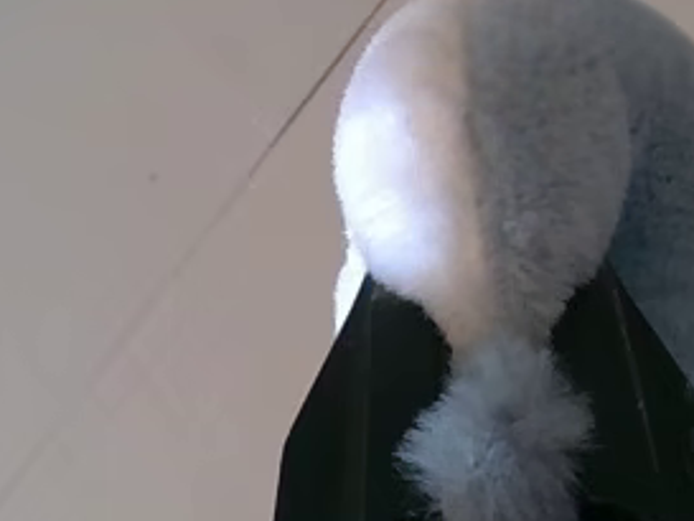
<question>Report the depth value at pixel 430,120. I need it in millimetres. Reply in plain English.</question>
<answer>Roughly 107 mm from the viewpoint.</answer>
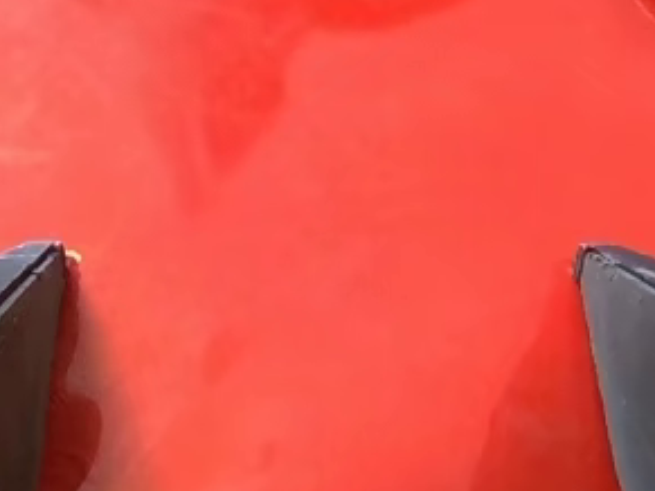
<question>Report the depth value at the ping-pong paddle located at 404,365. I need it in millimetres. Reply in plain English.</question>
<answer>Roughly 122 mm from the viewpoint.</answer>
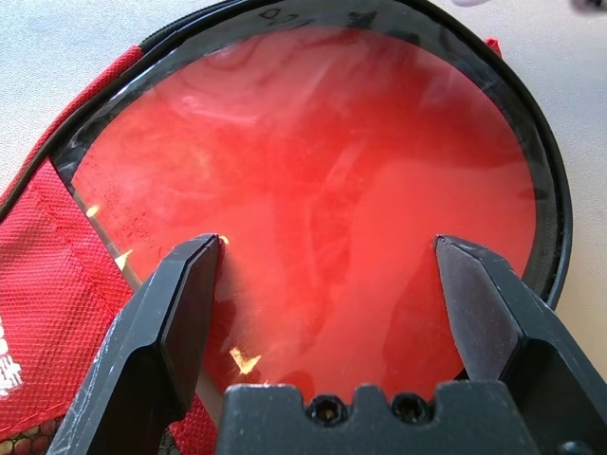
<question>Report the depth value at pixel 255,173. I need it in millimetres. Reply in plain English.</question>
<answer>Roughly 138 mm from the viewpoint.</answer>
